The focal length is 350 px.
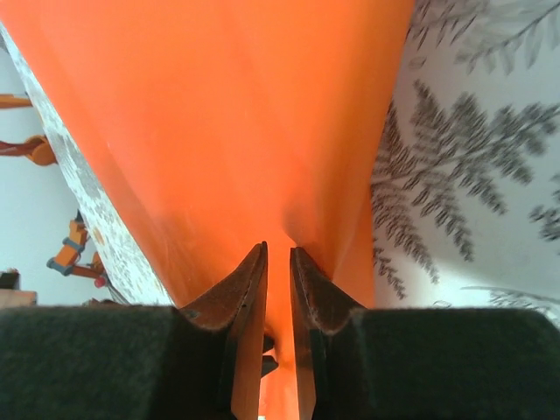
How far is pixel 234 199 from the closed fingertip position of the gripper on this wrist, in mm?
60

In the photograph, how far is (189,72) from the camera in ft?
0.59

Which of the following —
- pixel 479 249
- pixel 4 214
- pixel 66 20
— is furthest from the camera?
pixel 4 214

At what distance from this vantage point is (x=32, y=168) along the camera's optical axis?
2.277ft

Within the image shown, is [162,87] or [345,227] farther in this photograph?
[162,87]

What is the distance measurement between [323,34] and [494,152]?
0.07 m

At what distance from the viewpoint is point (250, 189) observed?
0.597 ft

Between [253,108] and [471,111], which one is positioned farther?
[253,108]

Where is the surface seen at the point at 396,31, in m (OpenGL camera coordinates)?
(0.034, 0.052, -0.100)

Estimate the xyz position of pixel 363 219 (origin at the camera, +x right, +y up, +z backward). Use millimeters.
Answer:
(34, -4, -142)

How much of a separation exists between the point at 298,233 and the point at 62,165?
63.6 centimetres

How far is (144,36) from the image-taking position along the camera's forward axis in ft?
0.63

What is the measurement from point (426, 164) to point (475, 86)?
2.8 centimetres

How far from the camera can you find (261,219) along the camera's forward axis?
186mm

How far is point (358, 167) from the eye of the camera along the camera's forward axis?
0.13 m

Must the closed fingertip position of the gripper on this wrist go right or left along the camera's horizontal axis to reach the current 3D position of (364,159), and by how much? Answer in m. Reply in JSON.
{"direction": "right", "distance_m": 0.032}

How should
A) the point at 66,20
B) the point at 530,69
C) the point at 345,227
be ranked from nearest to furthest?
the point at 530,69 → the point at 345,227 → the point at 66,20

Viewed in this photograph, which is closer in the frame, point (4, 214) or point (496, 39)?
point (496, 39)

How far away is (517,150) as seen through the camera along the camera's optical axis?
0.306ft

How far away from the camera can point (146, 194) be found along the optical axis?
28.0 centimetres

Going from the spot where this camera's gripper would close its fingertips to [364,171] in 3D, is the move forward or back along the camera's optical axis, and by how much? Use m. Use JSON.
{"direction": "back", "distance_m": 0.021}

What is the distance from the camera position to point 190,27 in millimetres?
165

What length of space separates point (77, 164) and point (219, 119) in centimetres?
45.0

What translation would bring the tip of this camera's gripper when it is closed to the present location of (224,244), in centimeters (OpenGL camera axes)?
(-3.6, -0.5, -8.0)

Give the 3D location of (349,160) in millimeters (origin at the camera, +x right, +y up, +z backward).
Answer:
(25, 18, -128)

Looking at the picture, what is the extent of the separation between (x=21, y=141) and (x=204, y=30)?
0.70 meters

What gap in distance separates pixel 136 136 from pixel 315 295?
0.21 meters
